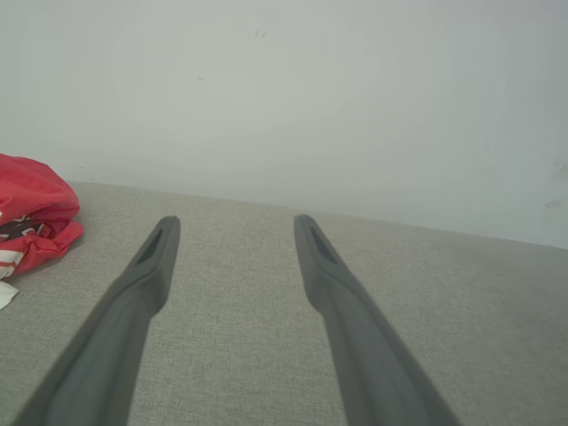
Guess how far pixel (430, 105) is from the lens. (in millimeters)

Maybe 614 millimeters.

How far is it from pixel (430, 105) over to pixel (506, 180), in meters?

Around 0.275 meters.

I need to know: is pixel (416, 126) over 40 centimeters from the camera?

Yes.

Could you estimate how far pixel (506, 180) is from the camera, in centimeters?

It's 71.0 centimeters away.

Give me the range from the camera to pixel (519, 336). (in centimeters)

About 32.4 centimeters from the camera.

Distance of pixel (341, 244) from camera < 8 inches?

No.

